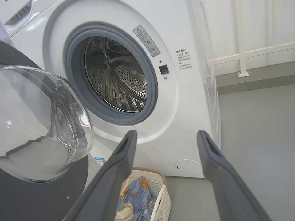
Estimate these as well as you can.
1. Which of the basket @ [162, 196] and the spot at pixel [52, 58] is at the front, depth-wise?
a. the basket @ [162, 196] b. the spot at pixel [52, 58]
a
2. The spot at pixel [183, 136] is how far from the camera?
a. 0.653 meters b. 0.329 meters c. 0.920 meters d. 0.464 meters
d
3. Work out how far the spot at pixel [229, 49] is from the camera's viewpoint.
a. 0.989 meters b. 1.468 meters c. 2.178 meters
a
